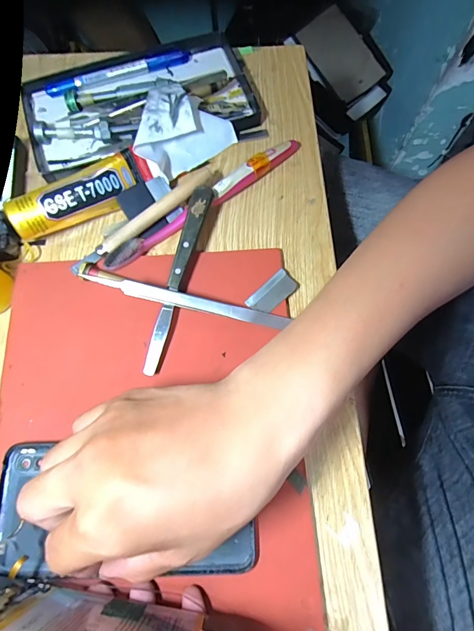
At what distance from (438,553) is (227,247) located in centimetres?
32.7

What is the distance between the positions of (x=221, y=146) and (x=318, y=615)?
0.34 meters

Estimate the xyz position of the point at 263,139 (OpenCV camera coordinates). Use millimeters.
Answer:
(24, -155, 320)

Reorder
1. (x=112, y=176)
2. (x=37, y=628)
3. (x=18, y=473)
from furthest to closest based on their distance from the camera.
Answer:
(x=112, y=176) → (x=18, y=473) → (x=37, y=628)

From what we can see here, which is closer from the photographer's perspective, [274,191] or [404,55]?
[274,191]

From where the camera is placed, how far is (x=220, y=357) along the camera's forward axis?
0.26m

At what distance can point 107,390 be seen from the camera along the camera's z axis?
0.818 feet

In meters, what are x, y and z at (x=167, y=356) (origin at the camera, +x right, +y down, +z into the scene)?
(-0.048, 0.029, 0.254)

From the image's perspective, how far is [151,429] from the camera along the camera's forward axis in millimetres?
169

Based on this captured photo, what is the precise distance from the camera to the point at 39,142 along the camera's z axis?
303mm

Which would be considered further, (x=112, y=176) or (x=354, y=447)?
(x=112, y=176)

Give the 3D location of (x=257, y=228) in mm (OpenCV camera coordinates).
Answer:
(16, -71, 296)

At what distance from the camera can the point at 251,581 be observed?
0.702ft

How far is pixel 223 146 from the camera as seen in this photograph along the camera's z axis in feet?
1.03

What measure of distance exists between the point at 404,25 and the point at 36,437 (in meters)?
0.75

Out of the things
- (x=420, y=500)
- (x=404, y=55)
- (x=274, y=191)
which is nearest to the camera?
(x=274, y=191)

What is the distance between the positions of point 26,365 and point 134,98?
23.8 centimetres

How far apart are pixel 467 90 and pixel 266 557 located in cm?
65.5

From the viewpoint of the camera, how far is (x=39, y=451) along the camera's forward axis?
0.23 metres

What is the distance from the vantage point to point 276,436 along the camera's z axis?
0.563 ft

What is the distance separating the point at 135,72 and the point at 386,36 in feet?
1.79

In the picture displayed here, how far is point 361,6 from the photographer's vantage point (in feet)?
2.25

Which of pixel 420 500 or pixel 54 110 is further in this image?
pixel 420 500
